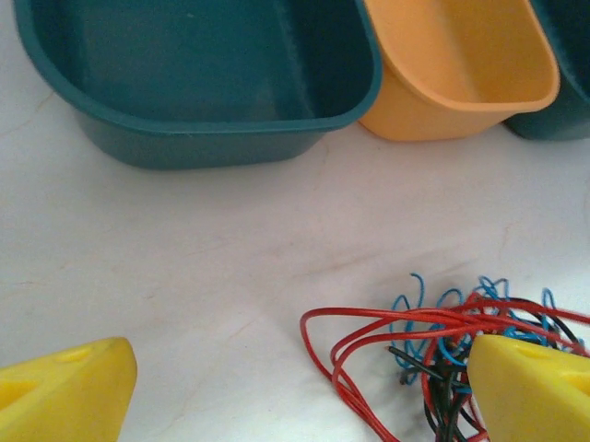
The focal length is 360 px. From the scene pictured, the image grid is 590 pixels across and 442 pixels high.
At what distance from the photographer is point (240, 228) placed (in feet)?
0.68

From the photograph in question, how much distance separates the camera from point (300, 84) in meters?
0.25

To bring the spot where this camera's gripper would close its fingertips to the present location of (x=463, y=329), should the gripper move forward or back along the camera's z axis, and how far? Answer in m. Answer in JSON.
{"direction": "forward", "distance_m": 0.072}

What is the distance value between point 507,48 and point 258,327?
0.29m

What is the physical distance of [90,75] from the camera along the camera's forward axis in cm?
19.7

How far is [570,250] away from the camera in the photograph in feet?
1.03

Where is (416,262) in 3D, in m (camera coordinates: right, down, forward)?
(0.082, 0.029, 0.247)

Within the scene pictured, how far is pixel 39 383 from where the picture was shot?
0.07 meters

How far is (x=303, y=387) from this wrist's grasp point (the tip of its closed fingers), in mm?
114

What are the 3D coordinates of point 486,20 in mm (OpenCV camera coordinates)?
(161, -168, 302)

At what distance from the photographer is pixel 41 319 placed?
0.16m

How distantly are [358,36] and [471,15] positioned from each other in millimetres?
177

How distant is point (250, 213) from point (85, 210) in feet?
0.28

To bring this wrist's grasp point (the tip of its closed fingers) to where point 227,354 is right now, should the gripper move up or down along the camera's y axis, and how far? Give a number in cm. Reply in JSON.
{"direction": "down", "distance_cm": 3.3}

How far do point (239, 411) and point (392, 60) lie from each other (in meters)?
0.20

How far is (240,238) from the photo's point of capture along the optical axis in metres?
0.20

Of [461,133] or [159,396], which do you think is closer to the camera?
[159,396]

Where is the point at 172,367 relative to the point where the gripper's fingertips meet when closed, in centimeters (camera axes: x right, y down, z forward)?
(-6.1, 3.6, 8.0)

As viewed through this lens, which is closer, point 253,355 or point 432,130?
point 253,355

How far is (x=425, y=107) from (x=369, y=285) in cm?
11.3

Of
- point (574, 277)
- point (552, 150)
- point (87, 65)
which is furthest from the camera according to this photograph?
point (552, 150)

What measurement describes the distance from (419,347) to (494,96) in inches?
8.59

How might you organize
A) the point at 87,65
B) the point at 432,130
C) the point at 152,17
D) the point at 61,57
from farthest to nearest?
the point at 432,130 → the point at 152,17 → the point at 87,65 → the point at 61,57

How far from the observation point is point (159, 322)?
6.98 inches

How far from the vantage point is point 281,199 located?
0.729ft

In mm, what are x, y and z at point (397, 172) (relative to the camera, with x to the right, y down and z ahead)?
(75, -35, 264)

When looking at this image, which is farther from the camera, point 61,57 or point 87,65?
point 87,65
